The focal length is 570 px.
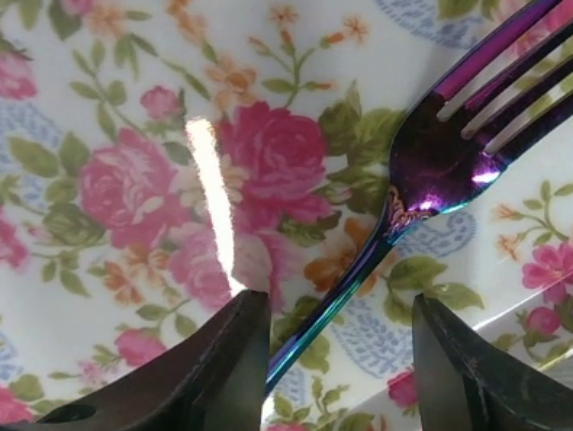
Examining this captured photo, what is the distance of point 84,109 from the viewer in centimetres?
13.9

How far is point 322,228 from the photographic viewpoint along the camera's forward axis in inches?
5.63

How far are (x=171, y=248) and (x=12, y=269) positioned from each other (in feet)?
0.15

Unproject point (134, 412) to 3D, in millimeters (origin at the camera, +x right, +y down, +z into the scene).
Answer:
(-19, 24, 72)

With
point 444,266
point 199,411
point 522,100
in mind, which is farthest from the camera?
point 444,266

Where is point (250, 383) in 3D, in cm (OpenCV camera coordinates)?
(-0.7, 3.3, 11.4)

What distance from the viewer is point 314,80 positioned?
5.06 inches

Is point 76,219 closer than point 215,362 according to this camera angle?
No

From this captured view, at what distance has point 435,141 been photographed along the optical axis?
12.9cm

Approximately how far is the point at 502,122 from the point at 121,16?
87 millimetres

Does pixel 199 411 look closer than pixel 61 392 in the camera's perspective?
Yes

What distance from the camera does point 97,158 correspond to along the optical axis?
143 mm

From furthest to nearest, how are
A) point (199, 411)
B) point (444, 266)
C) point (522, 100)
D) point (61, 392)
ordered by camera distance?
point (61, 392) > point (444, 266) > point (522, 100) > point (199, 411)

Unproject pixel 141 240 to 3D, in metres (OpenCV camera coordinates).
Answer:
(-0.037, 0.006, 0.151)

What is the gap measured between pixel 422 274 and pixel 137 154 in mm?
77

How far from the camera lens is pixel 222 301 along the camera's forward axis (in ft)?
0.51

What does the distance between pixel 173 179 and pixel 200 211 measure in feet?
0.03

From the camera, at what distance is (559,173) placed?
129 millimetres

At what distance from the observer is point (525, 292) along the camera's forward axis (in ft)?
0.47

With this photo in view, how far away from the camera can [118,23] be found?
0.13 metres

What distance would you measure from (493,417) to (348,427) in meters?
0.11

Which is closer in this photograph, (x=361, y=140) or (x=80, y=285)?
(x=361, y=140)
